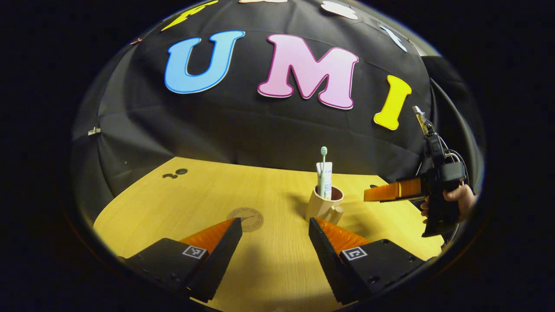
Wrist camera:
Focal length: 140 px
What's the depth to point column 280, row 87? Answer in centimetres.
Roughly 40.8 cm from the viewpoint.

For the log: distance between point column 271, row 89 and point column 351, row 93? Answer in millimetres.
300 mm

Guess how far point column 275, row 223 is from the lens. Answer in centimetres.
Close to 31.1 cm.

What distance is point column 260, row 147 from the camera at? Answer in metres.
Roughly 0.552 m from the viewpoint.

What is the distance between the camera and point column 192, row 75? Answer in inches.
Looks like 13.7 in.

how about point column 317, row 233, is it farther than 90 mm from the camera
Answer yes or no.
yes

